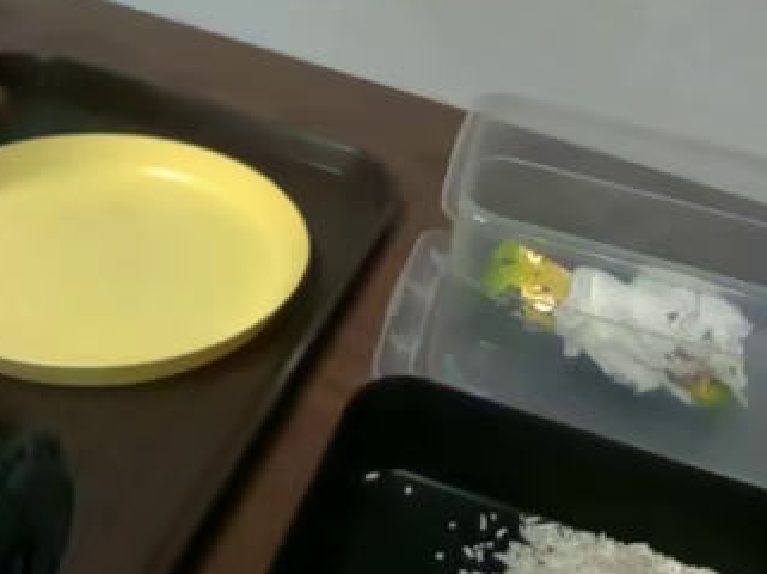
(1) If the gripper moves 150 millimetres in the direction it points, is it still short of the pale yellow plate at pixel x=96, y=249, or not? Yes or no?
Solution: Yes.
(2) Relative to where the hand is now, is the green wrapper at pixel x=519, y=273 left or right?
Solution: Pretty sure it's right.
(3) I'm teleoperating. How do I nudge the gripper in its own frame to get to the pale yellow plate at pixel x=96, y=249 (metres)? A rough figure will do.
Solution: It's 0.17 metres to the left, 0.10 metres down and 0.26 metres forward in the gripper's frame.
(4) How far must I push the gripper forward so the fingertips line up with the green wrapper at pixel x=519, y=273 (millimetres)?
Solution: The green wrapper at pixel x=519, y=273 is 256 millimetres ahead.
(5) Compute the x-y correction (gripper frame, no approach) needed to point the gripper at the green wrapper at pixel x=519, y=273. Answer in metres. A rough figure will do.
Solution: Aligning the claw with the green wrapper at pixel x=519, y=273 in the gripper's own frame takes 0.04 metres to the right and 0.11 metres down.
